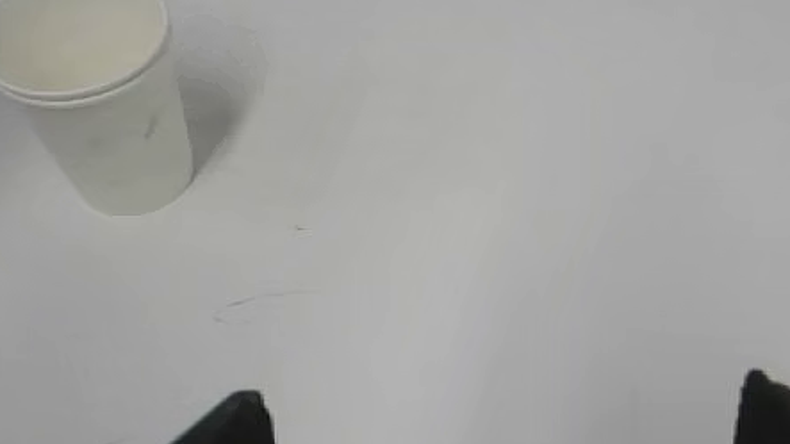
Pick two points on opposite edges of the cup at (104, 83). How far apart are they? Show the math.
True size ≈ 7.0 cm
Opposite edges: (38, 136), (169, 31)
Size in pixels = √((169 − 38)² + (136 − 31)²) = 168 px
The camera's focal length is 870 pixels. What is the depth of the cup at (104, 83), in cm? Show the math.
Depth = focal length × true size ÷ size in pixels = 870 × 7.0 ÷ 168 = 36.2 cm
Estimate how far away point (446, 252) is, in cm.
40.9
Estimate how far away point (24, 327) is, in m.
0.371
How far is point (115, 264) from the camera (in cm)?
39.2
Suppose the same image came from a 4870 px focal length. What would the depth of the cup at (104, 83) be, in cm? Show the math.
Depth = focal length × true size ÷ size in pixels = 4870 × 7.0 ÷ 168 = 202.9 cm
